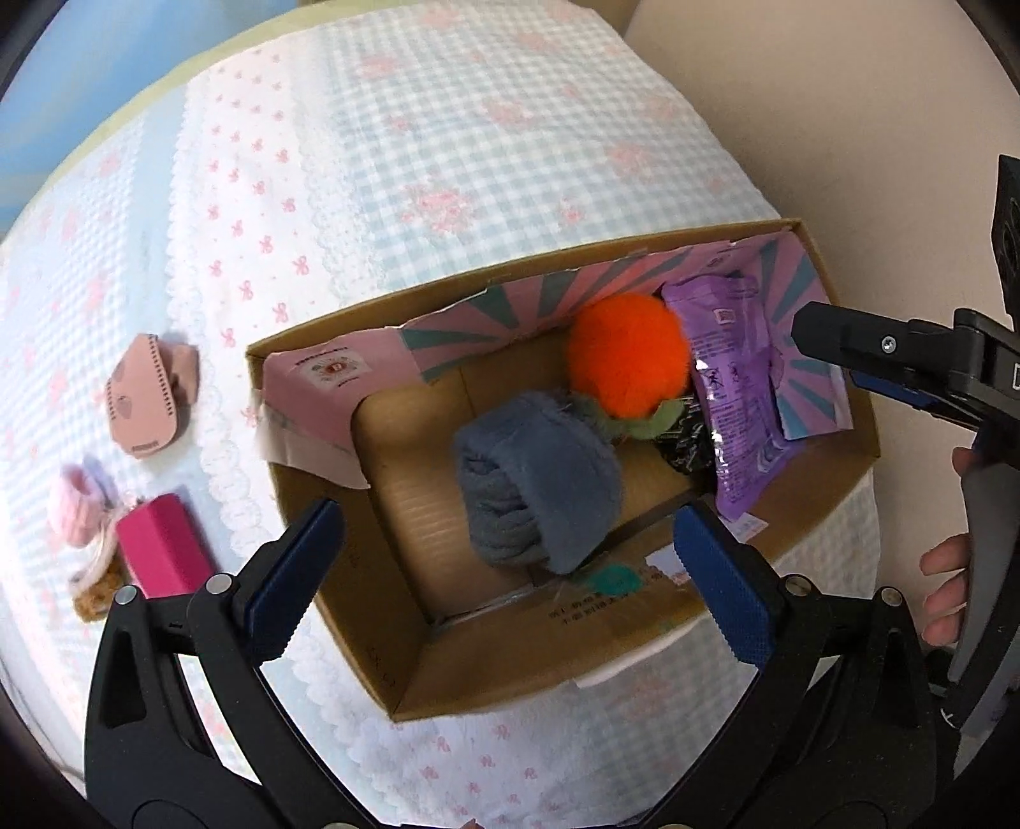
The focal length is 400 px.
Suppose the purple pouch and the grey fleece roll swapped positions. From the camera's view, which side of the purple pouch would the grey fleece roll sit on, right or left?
right
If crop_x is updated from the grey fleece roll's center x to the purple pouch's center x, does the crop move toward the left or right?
right
